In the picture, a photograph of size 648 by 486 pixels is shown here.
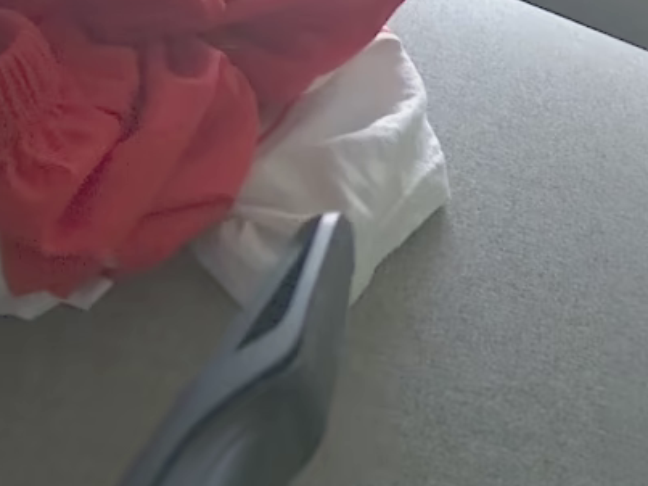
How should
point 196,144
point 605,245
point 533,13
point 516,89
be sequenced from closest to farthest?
point 196,144 < point 605,245 < point 516,89 < point 533,13

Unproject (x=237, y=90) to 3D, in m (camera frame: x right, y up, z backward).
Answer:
(-0.026, 0.048, -0.252)

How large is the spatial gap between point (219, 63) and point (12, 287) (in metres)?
0.082

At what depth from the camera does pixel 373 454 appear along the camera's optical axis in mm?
231

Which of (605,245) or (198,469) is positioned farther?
(605,245)

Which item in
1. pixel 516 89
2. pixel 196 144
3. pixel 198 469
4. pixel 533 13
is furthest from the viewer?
pixel 533 13

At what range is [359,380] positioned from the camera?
9.60 inches

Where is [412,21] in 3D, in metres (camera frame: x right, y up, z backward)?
(0.045, 0.115, -0.402)

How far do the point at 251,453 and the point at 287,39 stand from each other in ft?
0.702

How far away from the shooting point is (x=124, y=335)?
0.240 meters

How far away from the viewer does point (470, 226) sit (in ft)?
0.967

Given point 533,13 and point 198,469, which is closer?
point 198,469

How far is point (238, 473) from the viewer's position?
0.078m

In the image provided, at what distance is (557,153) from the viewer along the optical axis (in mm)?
342

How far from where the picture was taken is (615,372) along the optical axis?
264 millimetres

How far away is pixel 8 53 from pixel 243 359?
0.135 metres

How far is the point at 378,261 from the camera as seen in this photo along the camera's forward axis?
26.9 cm

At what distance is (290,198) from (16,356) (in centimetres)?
8.5

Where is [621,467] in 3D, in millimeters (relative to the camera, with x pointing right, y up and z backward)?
(93, -72, -242)

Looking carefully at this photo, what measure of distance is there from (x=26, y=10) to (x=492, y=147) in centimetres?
18.8

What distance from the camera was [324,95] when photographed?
0.966 ft

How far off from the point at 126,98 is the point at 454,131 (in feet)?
0.509
